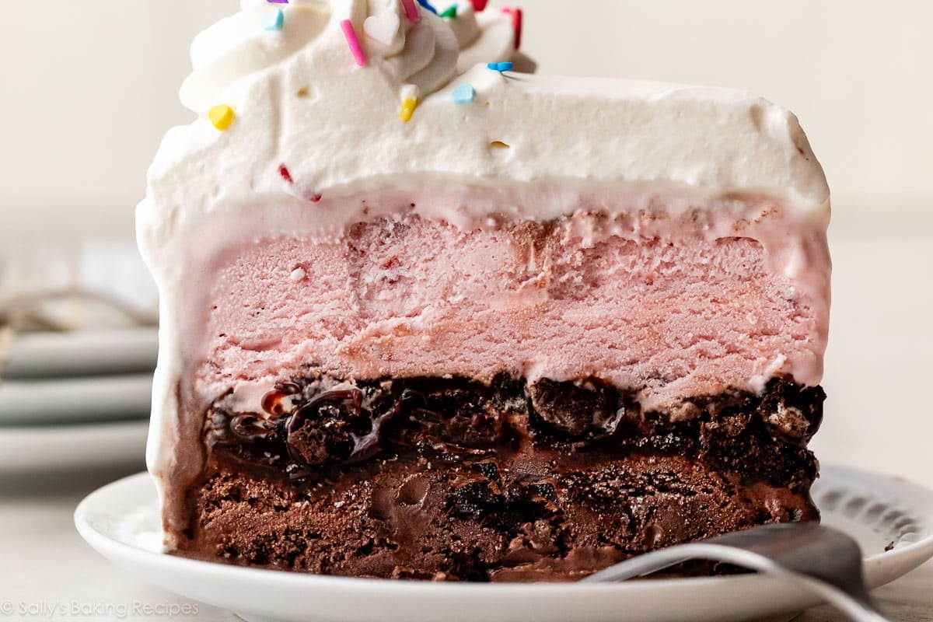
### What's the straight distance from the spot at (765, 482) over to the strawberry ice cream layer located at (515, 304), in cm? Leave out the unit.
5.0

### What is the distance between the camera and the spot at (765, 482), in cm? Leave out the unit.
24.7

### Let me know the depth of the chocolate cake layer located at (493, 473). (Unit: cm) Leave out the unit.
24.9

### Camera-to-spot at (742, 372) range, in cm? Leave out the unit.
24.6

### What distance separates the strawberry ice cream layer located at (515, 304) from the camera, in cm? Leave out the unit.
24.7

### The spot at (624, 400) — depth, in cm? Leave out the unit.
24.8

